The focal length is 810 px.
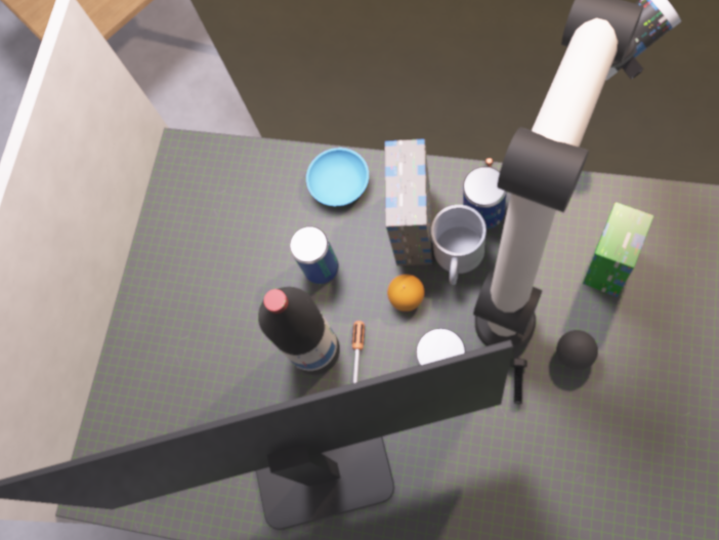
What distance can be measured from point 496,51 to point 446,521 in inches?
37.12

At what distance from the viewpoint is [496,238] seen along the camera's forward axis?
56.75 inches

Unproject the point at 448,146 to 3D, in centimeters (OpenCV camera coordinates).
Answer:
(23.2, -32.4, 211.6)

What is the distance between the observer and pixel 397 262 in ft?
4.702

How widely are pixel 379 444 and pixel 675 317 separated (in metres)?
0.538

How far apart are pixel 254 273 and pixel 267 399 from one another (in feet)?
0.766

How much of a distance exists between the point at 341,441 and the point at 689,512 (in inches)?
22.20

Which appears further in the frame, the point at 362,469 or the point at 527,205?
the point at 362,469

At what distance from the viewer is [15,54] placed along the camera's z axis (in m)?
2.526

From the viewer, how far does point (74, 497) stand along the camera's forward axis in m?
1.047

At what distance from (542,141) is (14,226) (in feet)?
2.461

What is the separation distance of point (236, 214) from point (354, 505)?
22.58 inches

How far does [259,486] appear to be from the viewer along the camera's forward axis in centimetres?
134.8

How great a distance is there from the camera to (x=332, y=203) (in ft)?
4.878

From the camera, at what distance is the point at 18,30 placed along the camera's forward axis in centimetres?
255.5

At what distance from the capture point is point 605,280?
133.1cm

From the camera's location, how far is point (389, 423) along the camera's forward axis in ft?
3.653

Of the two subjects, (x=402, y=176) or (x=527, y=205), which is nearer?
(x=527, y=205)

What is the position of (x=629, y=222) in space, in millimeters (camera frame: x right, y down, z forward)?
(419, -73, 1257)

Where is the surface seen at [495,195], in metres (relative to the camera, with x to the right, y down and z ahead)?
(0.226, -0.125, 1.350)
